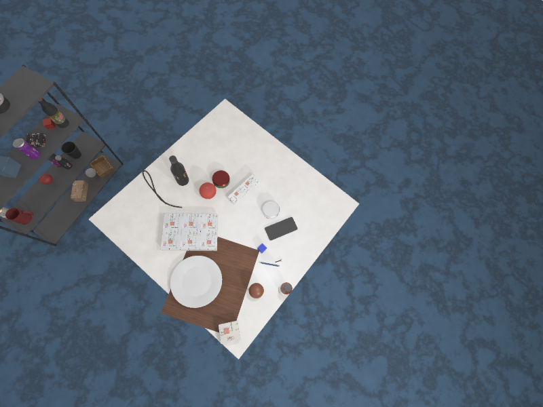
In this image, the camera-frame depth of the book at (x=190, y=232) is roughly 1.38 m.
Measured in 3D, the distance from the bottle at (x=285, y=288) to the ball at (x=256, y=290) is 0.14 m.
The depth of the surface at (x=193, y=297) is 1.31 m.
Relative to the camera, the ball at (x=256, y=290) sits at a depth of 1.29 m.
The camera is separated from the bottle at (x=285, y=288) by 1.23 m.
